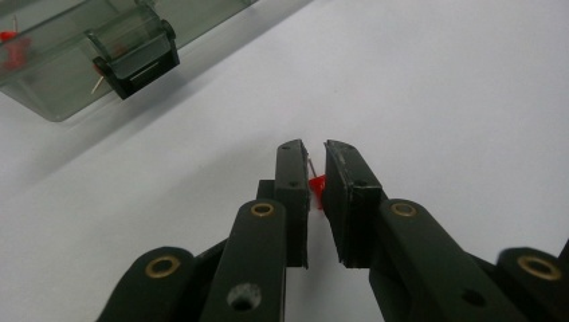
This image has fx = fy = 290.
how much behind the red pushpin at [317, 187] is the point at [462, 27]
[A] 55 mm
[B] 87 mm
A
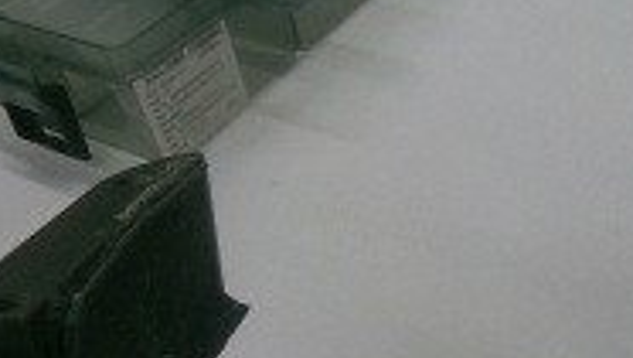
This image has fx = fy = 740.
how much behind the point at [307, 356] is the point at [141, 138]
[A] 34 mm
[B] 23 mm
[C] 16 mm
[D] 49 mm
D
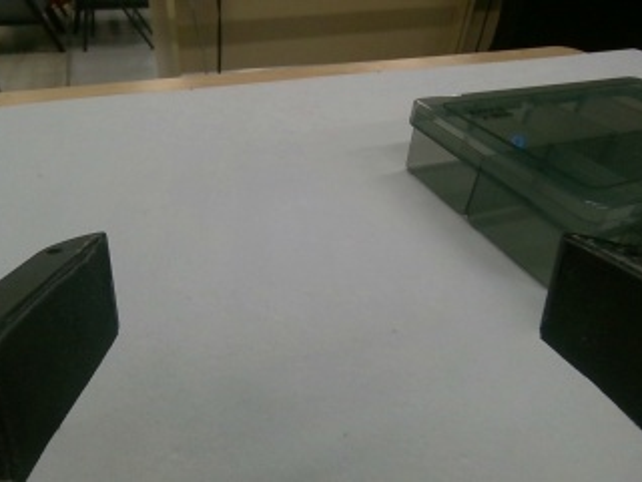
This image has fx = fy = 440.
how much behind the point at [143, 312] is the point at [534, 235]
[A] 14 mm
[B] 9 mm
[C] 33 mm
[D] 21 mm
C
